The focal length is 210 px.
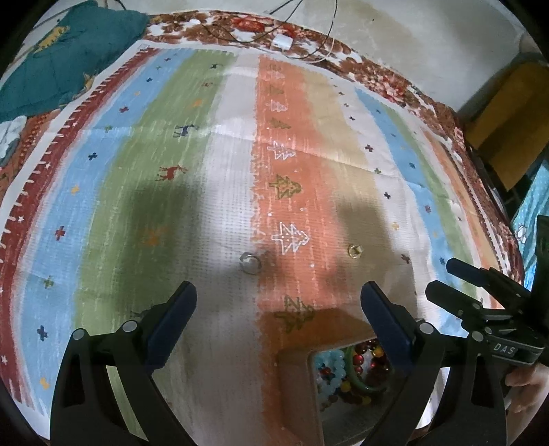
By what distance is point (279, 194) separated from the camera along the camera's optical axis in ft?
0.85

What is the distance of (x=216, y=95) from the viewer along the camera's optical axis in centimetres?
31.6

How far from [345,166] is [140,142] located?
31.7cm

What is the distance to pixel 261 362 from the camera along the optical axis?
0.17m

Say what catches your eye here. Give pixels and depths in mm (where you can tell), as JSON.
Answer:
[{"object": "silver ring", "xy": [250, 263]}, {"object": "metal tin", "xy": [295, 388], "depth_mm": 131}, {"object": "yellow cloth", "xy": [508, 113]}, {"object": "gold ring", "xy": [355, 251]}, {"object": "striped cloth", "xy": [172, 154], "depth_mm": 233}]

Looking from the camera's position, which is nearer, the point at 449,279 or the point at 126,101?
the point at 126,101

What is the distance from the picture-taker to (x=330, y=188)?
29.4 cm

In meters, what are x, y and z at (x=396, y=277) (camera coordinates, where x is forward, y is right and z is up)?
(0.260, 0.168, -0.072)

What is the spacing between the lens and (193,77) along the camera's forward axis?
0.33 metres

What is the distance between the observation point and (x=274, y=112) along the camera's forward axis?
1.117 feet

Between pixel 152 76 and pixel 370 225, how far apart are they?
1.670 ft

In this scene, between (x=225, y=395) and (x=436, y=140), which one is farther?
(x=436, y=140)

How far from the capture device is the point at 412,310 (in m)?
0.23

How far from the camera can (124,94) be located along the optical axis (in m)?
0.26

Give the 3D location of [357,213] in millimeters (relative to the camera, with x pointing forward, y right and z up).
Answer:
(290, 115, 19)

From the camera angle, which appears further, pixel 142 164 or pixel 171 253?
pixel 142 164

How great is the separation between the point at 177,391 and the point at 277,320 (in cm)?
11.9

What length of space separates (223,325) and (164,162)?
0.20 m
